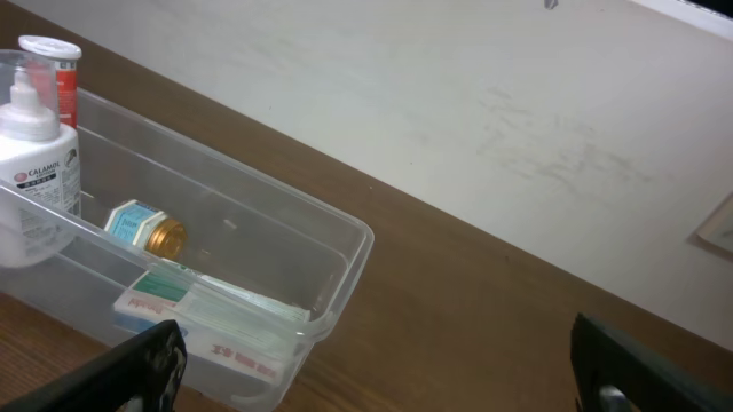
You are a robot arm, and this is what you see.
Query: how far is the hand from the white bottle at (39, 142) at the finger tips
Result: 25.7 cm
